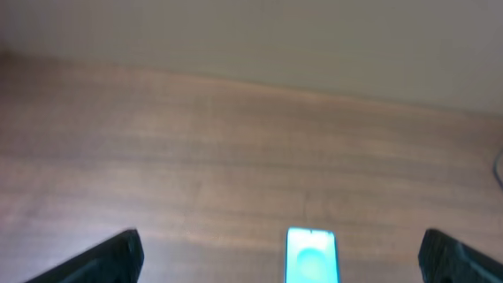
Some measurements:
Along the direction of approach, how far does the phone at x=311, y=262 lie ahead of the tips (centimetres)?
19.5 cm
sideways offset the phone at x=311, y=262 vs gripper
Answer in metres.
right: 0.037 m
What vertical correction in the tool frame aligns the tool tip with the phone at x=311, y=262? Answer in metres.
down: 0.233 m
